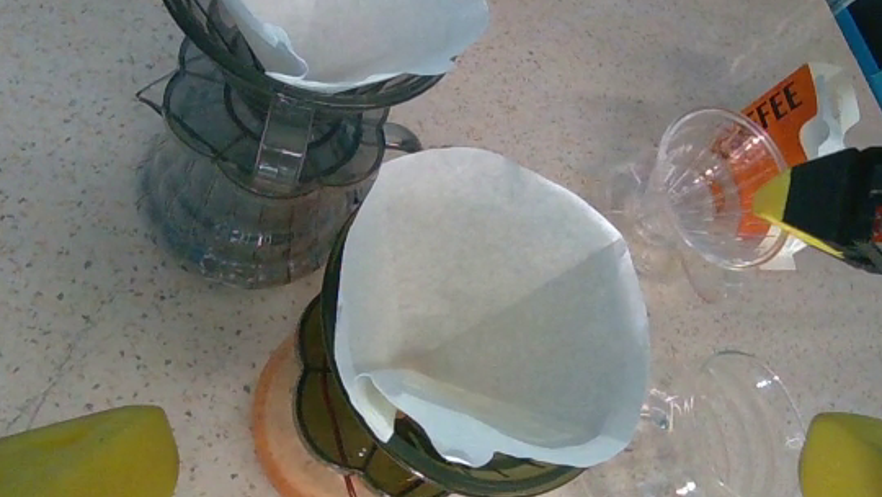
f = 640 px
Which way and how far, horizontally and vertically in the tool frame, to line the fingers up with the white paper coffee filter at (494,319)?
0.1 inches right, then 2.8 inches down
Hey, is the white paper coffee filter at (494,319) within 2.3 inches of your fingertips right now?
nope
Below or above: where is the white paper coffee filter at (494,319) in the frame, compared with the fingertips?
above
